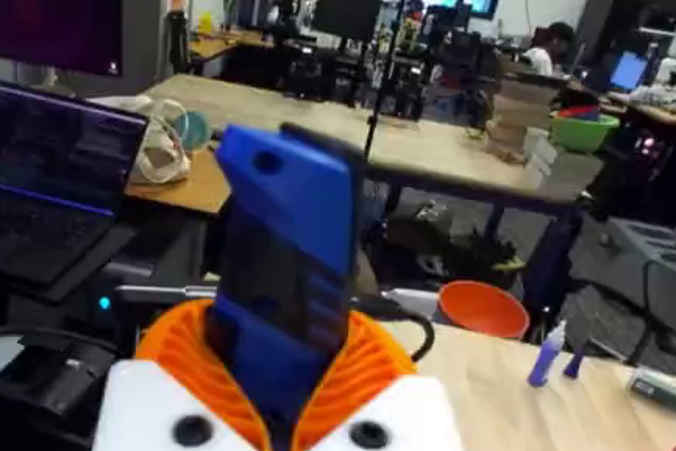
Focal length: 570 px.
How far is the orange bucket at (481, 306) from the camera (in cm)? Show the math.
Real span ≈ 14.9 cm
Edge pixels: (439, 294), (528, 323)
Span in the image = √((528 - 439)² + (323 - 294)²) = 94 px
Distance = focal length × real span / span in the image = 570 × 14.9 / 94 = 90.4 cm
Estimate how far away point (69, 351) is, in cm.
36.6
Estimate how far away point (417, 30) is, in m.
4.238
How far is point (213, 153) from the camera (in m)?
1.571
